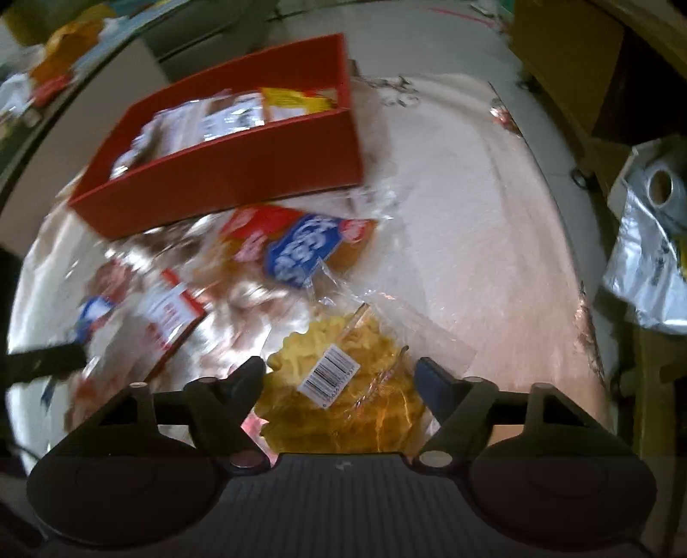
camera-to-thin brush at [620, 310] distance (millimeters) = not visible
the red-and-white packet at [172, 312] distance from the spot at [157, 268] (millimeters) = 61
